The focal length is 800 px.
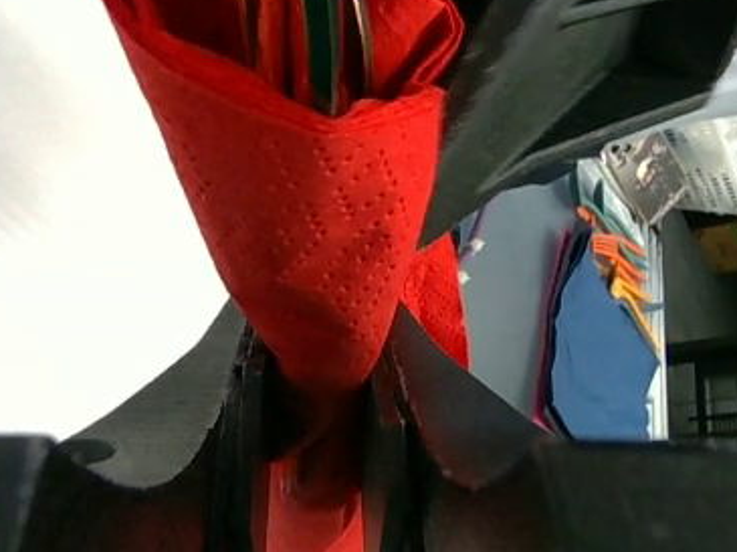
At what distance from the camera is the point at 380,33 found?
3.42 inches

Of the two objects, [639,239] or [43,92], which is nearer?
[43,92]

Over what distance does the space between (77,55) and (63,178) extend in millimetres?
55

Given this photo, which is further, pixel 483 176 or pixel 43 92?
pixel 43 92

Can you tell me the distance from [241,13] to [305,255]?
0.084ft

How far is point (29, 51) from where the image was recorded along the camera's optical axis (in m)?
0.292

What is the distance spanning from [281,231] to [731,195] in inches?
42.34

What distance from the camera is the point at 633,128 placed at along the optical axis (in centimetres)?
13.6

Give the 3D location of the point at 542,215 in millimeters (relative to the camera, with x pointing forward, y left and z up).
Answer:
(698, -151, 54)

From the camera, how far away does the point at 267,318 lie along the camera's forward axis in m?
0.091

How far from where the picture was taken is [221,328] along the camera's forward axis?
0.116 metres

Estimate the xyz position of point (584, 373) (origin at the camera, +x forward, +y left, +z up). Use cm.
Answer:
(68.1, -18.0, -8.0)

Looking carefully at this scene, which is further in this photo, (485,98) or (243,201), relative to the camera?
(485,98)

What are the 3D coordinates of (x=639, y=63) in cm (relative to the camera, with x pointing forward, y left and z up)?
(14.2, -4.9, 3.8)

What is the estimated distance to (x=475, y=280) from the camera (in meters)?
0.566

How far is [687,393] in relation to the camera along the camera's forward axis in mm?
3540

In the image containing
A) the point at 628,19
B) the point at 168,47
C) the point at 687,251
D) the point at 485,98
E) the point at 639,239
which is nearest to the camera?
the point at 168,47

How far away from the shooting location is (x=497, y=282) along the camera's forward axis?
594 mm

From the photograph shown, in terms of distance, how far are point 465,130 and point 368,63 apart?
0.73 inches

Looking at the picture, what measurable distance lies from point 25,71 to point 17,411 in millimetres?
126

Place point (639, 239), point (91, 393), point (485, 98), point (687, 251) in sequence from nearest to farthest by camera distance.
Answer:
point (485, 98) < point (91, 393) < point (639, 239) < point (687, 251)

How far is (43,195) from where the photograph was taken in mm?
289

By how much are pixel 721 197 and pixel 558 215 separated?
1.419ft
